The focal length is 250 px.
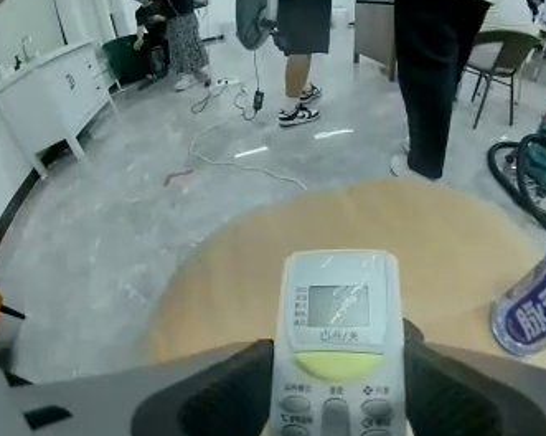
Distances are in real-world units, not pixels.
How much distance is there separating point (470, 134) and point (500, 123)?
429mm

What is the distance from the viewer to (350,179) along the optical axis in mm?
1068

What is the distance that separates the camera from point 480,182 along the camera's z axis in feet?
2.972

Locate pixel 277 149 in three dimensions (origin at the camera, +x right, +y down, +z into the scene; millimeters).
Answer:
(19, -368, 1330)

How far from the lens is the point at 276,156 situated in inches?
50.61

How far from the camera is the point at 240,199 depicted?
110.3 cm

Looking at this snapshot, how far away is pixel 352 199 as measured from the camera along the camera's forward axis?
1.125ft

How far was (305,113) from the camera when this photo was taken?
60.47 inches

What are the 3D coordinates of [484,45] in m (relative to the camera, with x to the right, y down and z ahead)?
(1.158, -1.040, 0.933)

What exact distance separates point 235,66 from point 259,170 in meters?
2.244

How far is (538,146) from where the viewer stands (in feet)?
2.388

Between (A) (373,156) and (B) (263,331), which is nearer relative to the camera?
(B) (263,331)

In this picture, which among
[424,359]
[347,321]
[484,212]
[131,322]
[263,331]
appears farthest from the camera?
[131,322]

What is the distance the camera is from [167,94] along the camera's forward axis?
2.404 m

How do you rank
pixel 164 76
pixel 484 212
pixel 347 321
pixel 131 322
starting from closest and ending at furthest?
pixel 347 321, pixel 484 212, pixel 131 322, pixel 164 76

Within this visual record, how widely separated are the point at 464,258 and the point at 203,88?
263.8 centimetres

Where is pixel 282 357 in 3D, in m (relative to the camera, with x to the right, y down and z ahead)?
(0.002, 0.055, 0.092)

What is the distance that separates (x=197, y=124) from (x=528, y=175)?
206.7 cm

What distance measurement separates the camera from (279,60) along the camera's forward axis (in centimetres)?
274.0

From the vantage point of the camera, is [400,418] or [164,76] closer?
[400,418]

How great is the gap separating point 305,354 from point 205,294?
21.5cm

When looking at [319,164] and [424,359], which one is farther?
[319,164]

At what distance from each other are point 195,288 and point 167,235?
814mm
